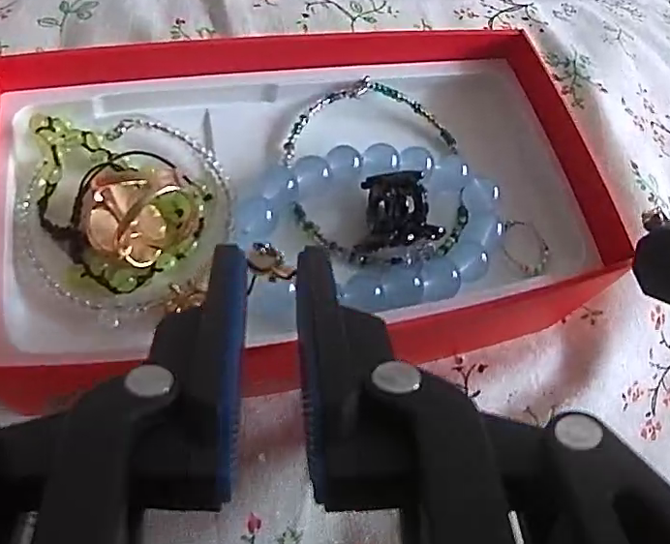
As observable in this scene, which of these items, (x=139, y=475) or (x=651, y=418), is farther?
(x=651, y=418)

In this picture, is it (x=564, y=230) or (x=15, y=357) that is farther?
(x=564, y=230)

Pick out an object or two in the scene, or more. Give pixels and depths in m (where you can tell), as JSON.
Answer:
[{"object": "black clip", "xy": [394, 208], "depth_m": 0.153}, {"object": "thin beaded strand", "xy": [370, 92]}, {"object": "green bracelet", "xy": [60, 136]}, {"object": "red box", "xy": [254, 48], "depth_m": 0.163}, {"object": "pale blue bead bracelet", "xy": [285, 186]}, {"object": "small ring", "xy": [526, 249]}]

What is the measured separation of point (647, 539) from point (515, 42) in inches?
6.72

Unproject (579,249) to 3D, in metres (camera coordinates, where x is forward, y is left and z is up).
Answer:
(0.173, -0.075, 0.004)

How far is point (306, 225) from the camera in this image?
0.163 meters

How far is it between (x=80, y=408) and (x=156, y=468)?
13 millimetres

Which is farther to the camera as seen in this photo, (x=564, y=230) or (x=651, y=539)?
(x=564, y=230)

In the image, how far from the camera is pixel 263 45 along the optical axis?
16.4cm

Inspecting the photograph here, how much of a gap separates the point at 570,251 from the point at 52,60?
163 millimetres

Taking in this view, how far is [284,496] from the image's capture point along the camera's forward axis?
164 mm

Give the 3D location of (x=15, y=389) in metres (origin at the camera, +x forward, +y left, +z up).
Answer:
(0.125, 0.073, -0.032)

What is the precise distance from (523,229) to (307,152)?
7.0cm

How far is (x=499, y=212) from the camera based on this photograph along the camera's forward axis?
17.7 cm

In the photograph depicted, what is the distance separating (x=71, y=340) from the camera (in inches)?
5.36

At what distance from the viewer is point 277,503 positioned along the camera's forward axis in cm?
16.2

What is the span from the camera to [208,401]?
8.0 cm

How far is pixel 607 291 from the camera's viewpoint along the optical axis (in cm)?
21.1
